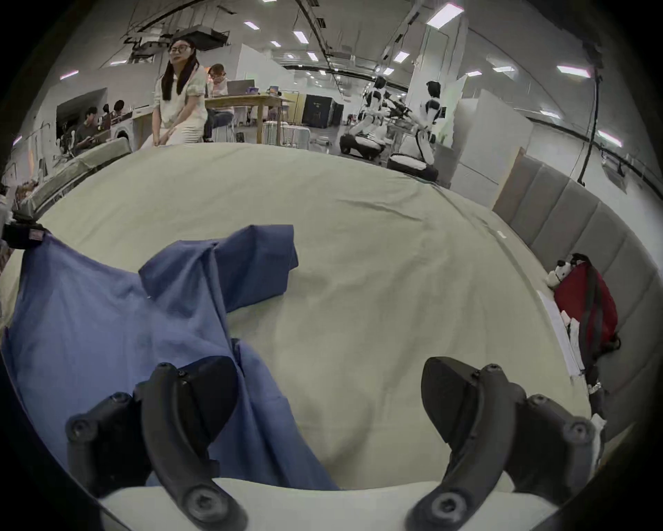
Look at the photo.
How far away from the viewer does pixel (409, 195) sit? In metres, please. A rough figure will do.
I'd say 0.50 metres.
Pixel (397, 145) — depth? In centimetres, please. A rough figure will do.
That's 308 centimetres.
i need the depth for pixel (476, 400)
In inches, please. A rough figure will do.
Somewhere near 3 inches.
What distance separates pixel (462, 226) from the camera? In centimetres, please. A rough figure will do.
That's 43 centimetres.
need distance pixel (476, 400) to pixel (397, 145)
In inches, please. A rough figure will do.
They're about 156 inches apart.
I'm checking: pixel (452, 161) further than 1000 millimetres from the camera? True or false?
True
